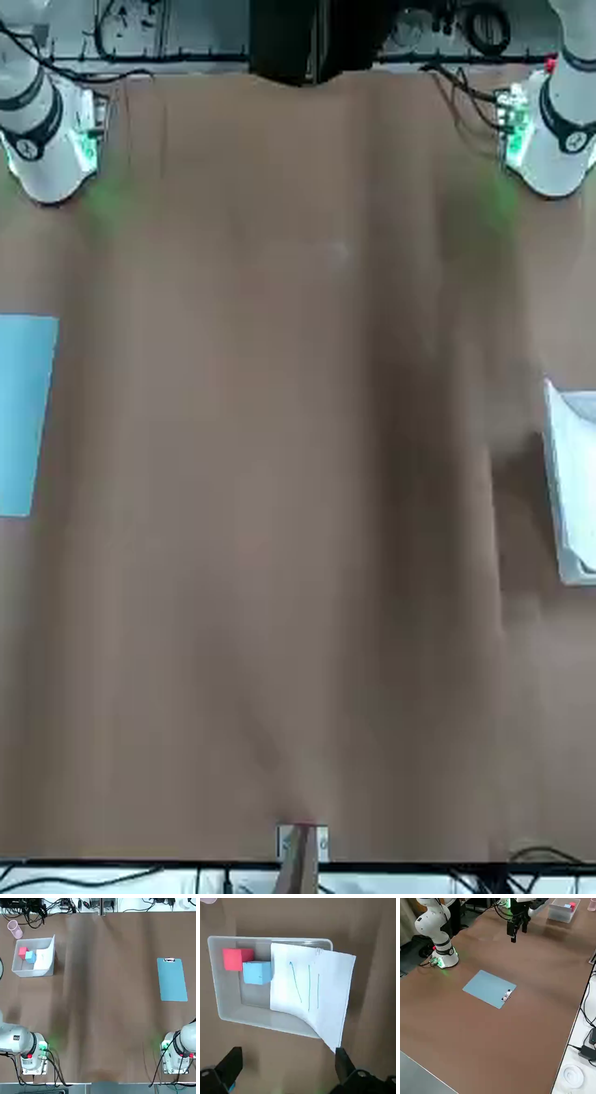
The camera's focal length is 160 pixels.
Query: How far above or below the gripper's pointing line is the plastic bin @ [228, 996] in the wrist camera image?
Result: Approximately 1.2 centimetres up.
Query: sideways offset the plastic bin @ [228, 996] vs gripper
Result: That's 21.8 centimetres left.
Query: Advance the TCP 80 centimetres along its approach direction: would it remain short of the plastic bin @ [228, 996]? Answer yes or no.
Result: No.
